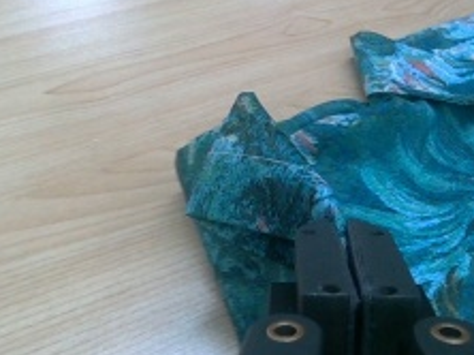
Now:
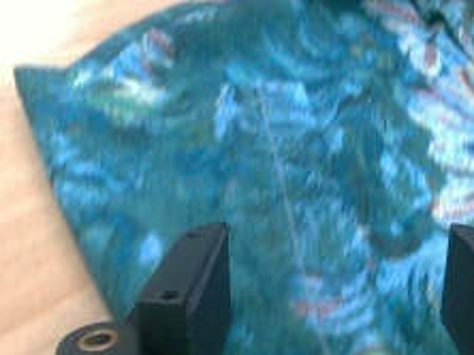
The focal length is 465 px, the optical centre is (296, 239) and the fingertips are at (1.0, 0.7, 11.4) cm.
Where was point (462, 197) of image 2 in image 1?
out of view
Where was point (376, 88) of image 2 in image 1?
out of view
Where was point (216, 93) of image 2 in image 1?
[352, 197]
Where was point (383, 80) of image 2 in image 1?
out of view
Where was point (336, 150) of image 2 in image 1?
[463, 276]
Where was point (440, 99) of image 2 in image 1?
out of view
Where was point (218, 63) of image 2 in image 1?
[354, 165]
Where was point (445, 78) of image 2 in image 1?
out of view
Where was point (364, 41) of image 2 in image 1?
out of view
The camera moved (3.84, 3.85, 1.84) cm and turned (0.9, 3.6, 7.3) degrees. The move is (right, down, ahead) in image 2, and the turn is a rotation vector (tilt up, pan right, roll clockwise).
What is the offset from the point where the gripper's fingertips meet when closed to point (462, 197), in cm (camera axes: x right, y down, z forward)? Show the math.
Same point in image 1: out of view, so can't triangulate
Depth ~ 16.1 cm
Right of the camera = (x - centre x) * depth / focal length = (462 - 296) * 16.1 / 465 = 5.7 cm
Down from the camera = (y - centre y) * depth / focal length = (197 - 239) * 16.1 / 465 = -1.5 cm
Offset = (right, down, depth) - fingertips = (5.7, -1.5, 16.1) - (1.0, 0.7, 11.4) = (4.7, -2.2, 4.7) cm
Between the fingers? no
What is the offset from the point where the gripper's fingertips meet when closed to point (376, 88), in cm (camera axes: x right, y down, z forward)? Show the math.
Same point in image 1: out of view, so can't triangulate
Depth ~ 17.3 cm
Right of the camera = (x - centre x) * depth / focal length = (376 - 296) * 17.3 / 465 = 3.0 cm
Down from the camera = (y - centre y) * depth / focal length = (88 - 239) * 17.3 / 465 = -5.6 cm
Offset = (right, down, depth) - fingertips = (3.0, -5.6, 17.3) - (1.0, 0.7, 11.4) = (2.0, -6.3, 5.9) cm
Between the fingers? no
